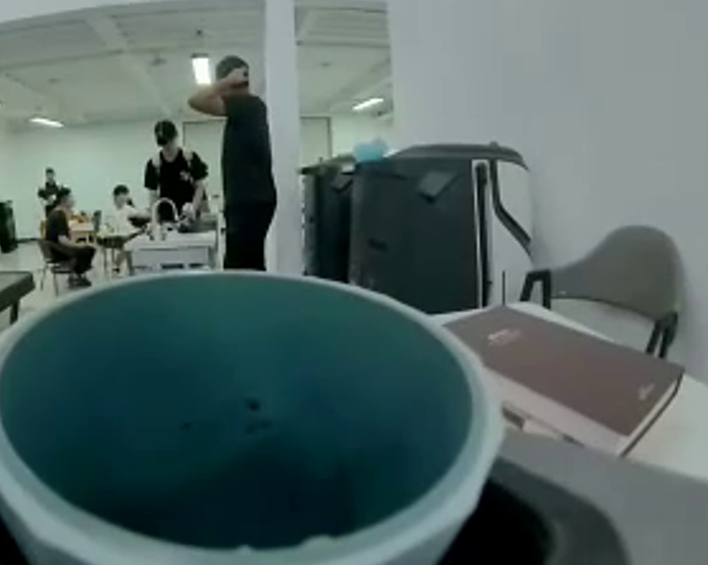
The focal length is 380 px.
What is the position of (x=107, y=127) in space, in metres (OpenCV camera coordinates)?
(-3.530, -2.288, 4.530)

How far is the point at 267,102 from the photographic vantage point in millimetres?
2520

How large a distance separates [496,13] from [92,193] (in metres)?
5.614

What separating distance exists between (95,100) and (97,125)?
1.673 feet

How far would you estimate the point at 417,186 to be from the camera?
1.333m

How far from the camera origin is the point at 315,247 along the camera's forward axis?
228.0cm

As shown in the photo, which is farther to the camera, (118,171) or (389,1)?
(118,171)

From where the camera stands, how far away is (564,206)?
1519mm

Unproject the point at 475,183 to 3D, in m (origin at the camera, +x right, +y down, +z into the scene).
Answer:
(0.440, -0.338, 1.373)

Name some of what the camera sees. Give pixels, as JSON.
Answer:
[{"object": "cup", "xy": [232, 467]}]

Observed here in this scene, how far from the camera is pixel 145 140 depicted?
480.1 centimetres

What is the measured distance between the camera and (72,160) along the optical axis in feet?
14.696

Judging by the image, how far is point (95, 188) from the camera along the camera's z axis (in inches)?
187.13

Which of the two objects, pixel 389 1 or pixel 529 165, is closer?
pixel 529 165

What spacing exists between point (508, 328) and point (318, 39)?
3.910 meters

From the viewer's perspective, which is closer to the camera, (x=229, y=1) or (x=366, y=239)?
(x=366, y=239)

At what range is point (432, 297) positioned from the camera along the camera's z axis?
1.453 meters

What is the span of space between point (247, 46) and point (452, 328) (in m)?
4.531
